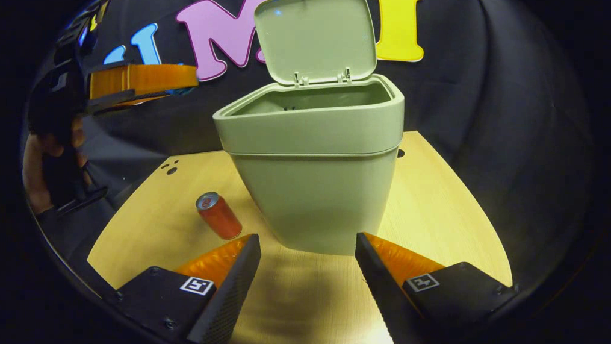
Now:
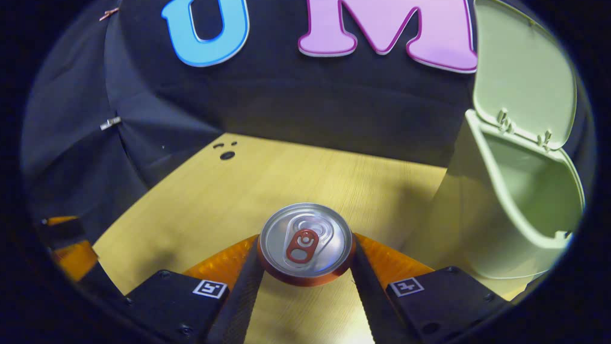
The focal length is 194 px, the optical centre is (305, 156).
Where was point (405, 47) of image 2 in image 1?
[255, 57]
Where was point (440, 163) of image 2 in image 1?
hidden
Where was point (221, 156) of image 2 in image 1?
[167, 173]
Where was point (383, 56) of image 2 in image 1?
[245, 68]
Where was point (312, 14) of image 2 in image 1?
[196, 53]
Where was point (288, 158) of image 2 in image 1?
[213, 161]
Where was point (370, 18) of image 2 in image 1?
[229, 45]
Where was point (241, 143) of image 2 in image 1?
[181, 160]
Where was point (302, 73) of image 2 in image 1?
[203, 94]
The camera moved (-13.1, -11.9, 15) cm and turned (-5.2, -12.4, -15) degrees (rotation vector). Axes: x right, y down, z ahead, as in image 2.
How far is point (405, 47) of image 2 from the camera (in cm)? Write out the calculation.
Same point in image 1: (255, 57)
Lens distortion: too large to triangulate
Depth by eye ≈ 26.6 cm
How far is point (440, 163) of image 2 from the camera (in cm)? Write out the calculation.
Same point in image 1: hidden, so can't triangulate
Depth by eye ≈ 45.9 cm
